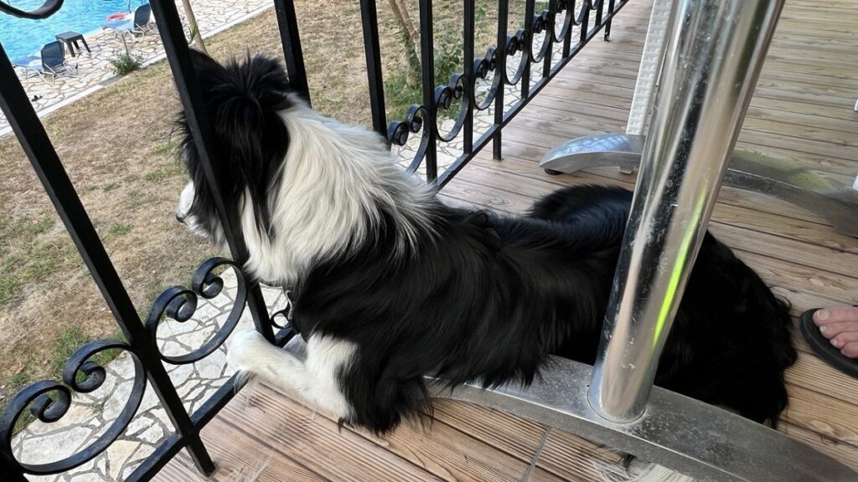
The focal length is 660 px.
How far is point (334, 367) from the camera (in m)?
0.880
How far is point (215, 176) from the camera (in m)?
0.739
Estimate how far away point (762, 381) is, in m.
0.872
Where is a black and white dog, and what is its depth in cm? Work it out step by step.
Location: (442, 272)
Edge pixels: (185, 191), (782, 375)
Apparent size = sqrt((782 - 185)**2 + (375 - 191)**2) = 625 px
Actual size ~ 80.0 cm
Depth = focal length * actual size / apparent size = 660 * 80.0 / 625 = 84.5 cm
